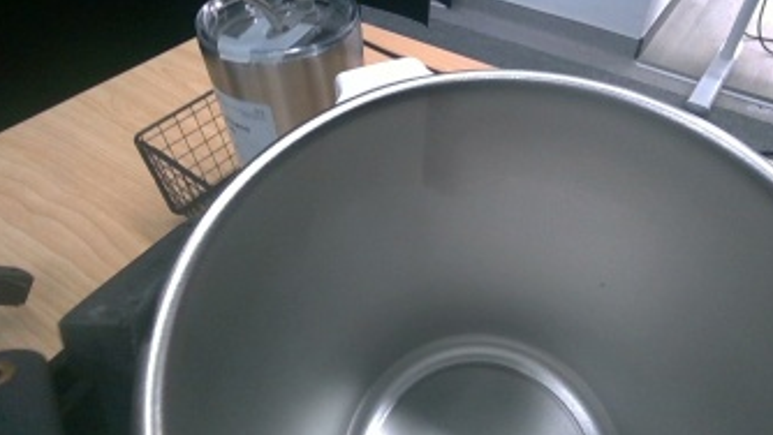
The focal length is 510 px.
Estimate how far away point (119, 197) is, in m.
0.406
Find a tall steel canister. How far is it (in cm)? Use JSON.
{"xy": [274, 65], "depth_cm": 24.9}
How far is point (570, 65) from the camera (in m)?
1.803
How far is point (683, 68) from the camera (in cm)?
179.8
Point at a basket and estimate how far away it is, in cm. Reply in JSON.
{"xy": [186, 146], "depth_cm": 45.1}
